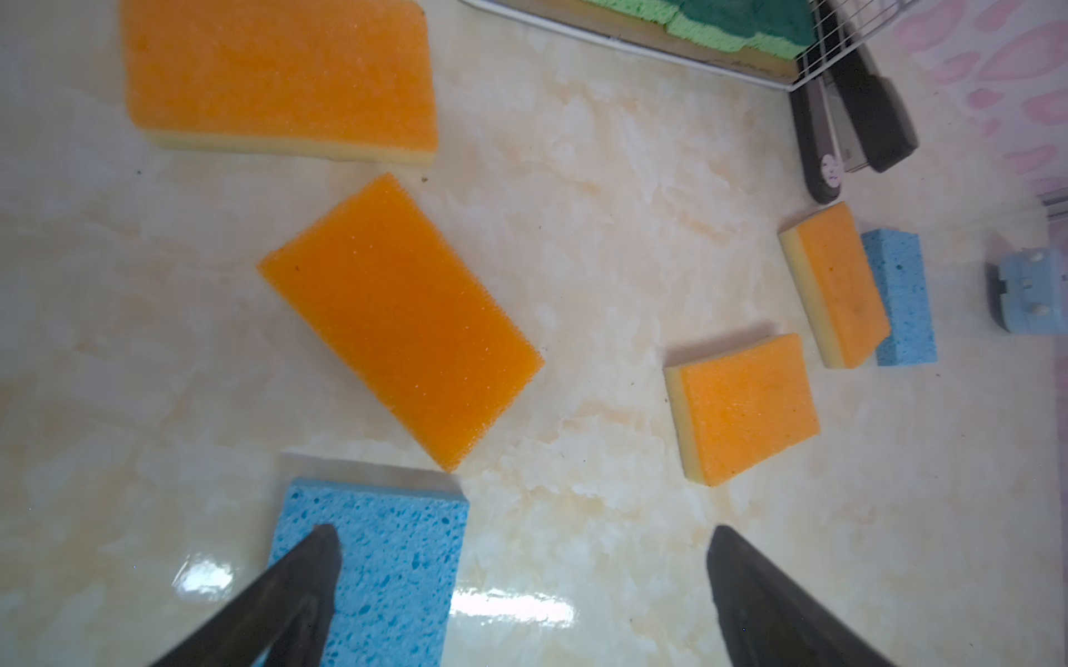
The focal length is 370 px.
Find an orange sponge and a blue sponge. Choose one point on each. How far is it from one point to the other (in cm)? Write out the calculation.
Orange sponge: pixel (372, 276), depth ≈ 16.3 cm
Blue sponge: pixel (895, 258), depth ≈ 35.0 cm
Gap across the image ≈ 42.0 cm
Depth gap = 35.0 − 16.3 = 18.7 cm
Total distance = √(gap across the image² + depth gap²) = √(42.0² + 18.7²) = 46.0 cm
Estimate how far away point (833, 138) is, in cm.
33.1
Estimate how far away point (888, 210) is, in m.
0.381
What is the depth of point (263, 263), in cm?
14.7
